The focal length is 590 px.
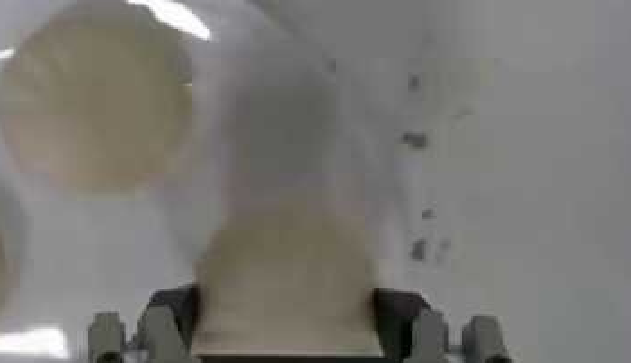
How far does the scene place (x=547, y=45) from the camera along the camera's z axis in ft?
1.175

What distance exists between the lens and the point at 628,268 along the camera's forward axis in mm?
356

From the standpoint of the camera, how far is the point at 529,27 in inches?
14.01

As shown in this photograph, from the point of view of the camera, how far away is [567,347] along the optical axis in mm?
356
